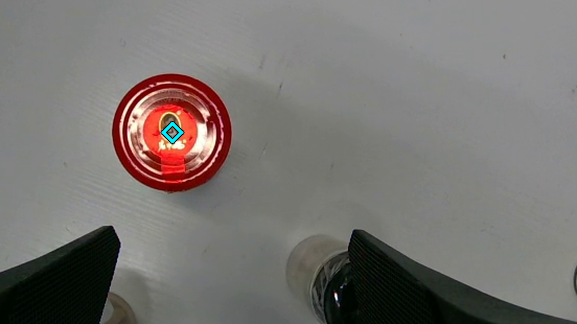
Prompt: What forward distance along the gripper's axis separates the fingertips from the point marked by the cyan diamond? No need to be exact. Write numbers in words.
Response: eighty-five millimetres

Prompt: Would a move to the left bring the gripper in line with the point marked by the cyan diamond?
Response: yep

